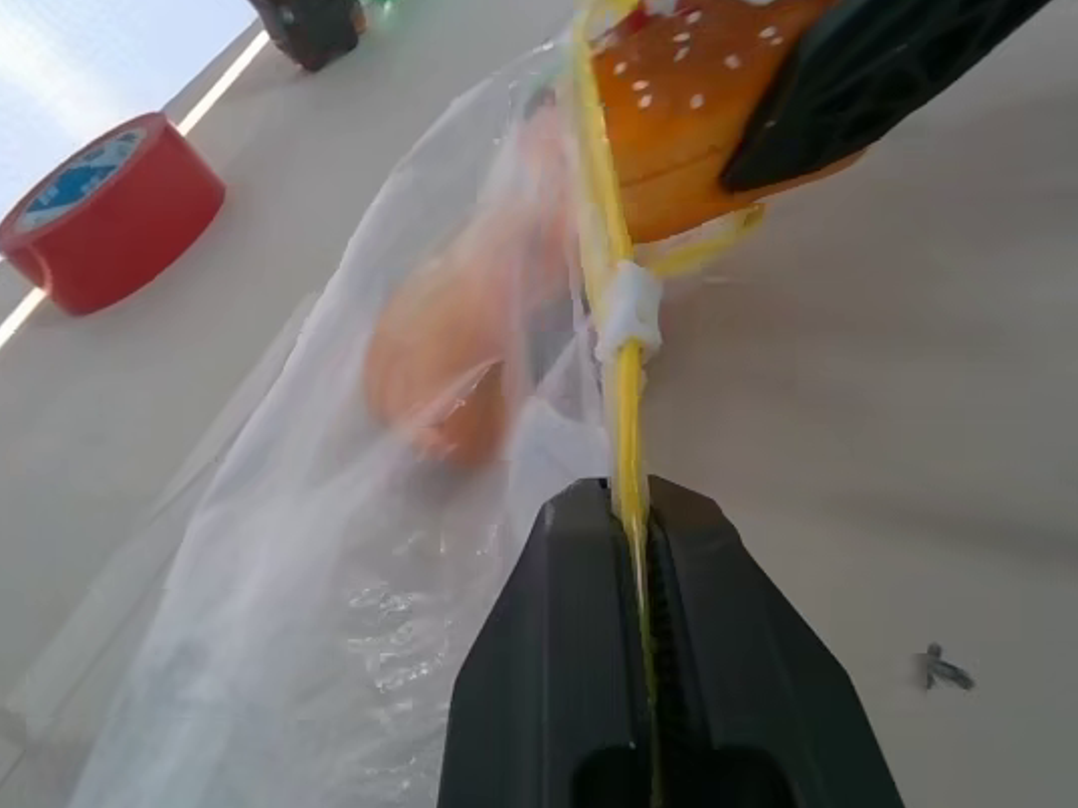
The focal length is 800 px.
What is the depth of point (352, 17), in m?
0.479
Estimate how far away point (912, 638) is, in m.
0.131
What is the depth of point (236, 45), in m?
0.616
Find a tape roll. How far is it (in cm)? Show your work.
Location: (127, 202)
Edge pixels: (37, 283), (190, 147)
Size in pixels = √((190 - 37)² + (283 - 147)²) = 205 px
Physical size ≈ 10.2 cm
Depth = focal length · physical size / size in pixels = 800 · 10.2 / 205 = 39.8 cm
